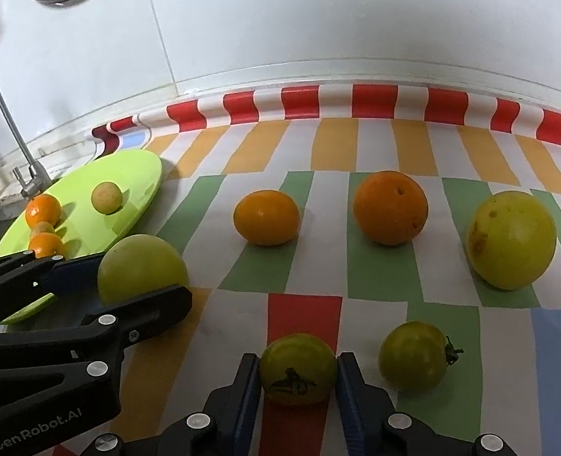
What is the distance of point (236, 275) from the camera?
172 mm

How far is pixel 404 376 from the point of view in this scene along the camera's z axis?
0.325 ft

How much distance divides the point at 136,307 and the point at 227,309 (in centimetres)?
5.1

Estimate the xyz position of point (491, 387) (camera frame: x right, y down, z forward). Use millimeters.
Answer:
(90, 64, 98)

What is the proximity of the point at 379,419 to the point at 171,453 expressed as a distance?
0.186 feet

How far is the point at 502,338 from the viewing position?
0.371 feet

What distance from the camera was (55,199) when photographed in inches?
10.10

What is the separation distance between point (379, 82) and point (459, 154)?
0.11 meters

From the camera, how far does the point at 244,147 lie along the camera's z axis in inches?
11.55

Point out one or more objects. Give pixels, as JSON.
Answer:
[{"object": "faucet", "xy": [3, 116]}]

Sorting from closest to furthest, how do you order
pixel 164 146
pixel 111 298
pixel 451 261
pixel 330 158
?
pixel 111 298 < pixel 451 261 < pixel 330 158 < pixel 164 146

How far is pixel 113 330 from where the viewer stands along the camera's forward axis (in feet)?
0.32

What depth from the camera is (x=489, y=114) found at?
259 mm

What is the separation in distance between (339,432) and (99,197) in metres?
0.24

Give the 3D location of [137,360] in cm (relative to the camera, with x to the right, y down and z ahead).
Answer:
(-7.5, 6.5, 13.9)

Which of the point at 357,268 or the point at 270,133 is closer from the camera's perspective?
the point at 357,268

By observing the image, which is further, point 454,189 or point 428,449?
point 454,189

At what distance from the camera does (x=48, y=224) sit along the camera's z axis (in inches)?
9.00
